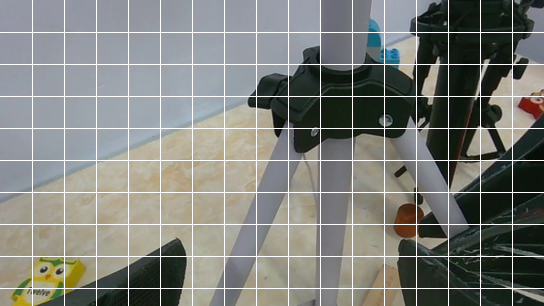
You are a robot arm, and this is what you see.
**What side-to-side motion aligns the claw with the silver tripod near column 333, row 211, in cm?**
2.5 centimetres right

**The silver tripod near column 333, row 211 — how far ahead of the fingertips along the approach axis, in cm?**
5.3 centimetres

